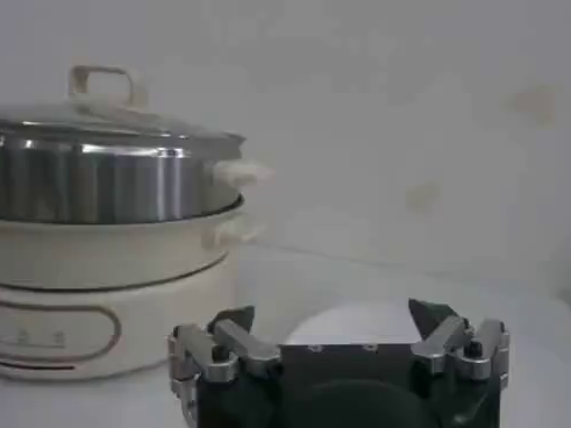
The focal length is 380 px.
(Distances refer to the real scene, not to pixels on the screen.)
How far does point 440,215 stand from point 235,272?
1.299ft

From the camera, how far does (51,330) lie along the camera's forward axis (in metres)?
0.332

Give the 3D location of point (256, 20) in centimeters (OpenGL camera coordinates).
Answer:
(-5.2, 35.3, -70.1)

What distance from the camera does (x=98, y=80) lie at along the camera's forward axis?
816 mm

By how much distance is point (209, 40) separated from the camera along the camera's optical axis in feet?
2.414

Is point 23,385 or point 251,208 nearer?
point 23,385

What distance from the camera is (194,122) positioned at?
771mm

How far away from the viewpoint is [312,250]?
0.741 meters

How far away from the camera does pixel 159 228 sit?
337 millimetres

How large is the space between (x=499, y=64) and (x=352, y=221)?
0.359 meters

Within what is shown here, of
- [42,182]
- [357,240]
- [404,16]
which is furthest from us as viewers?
[357,240]

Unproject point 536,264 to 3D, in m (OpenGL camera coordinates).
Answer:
(0.444, -0.089, -0.632)

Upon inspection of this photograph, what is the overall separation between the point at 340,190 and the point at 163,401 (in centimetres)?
47.0

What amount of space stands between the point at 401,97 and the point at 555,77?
0.791 ft

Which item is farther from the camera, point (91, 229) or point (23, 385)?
point (23, 385)

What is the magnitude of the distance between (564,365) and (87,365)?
508mm

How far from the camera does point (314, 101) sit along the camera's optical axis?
692 millimetres

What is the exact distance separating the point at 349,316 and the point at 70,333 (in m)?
0.288

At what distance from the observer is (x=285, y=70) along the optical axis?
2.295 feet

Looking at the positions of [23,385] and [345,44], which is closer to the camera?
[23,385]

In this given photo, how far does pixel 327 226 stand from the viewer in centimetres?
72.4

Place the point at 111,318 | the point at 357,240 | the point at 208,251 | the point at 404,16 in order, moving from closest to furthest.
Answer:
the point at 111,318 → the point at 208,251 → the point at 404,16 → the point at 357,240

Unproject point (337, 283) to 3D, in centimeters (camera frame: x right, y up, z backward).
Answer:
(8.6, -11.3, -61.5)
